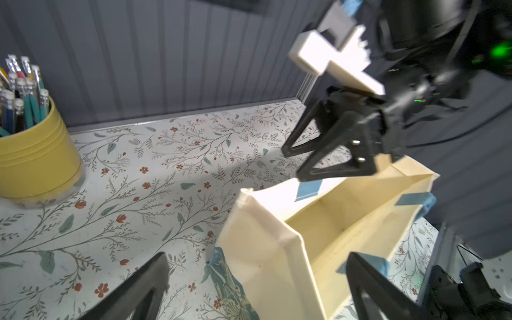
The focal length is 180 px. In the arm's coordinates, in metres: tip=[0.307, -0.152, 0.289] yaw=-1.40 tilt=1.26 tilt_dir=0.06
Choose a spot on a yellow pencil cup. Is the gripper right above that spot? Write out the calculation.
Yellow pencil cup: at (52, 164)
Going straight down, the gripper lands at: (203, 317)
Offset right in the image ≈ -0.259 m
Offset up in the image ≈ 0.150 m
Image right, in the arm's axes = (cos(yaw), sin(yaw)) = (cos(-1.40), sin(-1.40)) = (0.170, -0.985)
Image up, in the arm's axes = (-sin(yaw), cos(yaw)) = (0.985, 0.170)
Move = offset right × image right + offset up × image up = -0.259 × (0.170, -0.985) + 0.150 × (0.985, 0.170) = (0.104, 0.281) m
New position = tip + move = (0.307, -0.152) + (0.104, 0.281) = (0.411, 0.129) m
Distance to move = √(0.104² + 0.281²) = 0.300 m
Lined up (within 0.02 m)? 0.300 ≥ 0.02, so no
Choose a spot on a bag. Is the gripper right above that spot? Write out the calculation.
Bag: at (287, 242)
Going straight down, the gripper lands at: (203, 317)
Offset right in the image ≈ 0.043 m
Offset up in the image ≈ 0.030 m
Image right, in the arm's axes = (cos(yaw), sin(yaw)) = (cos(-1.40), sin(-1.40)) = (0.170, -0.985)
Image up, in the arm's axes = (-sin(yaw), cos(yaw)) = (0.985, 0.170)
Move = offset right × image right + offset up × image up = 0.043 × (0.170, -0.985) + 0.030 × (0.985, 0.170) = (0.037, -0.037) m
New position = tip + move = (0.307, -0.152) + (0.037, -0.037) = (0.344, -0.189) m
Distance to move = √(0.037² + (-0.037)²) = 0.052 m
Lined up (within 0.02 m)? 0.052 ≥ 0.02, so no
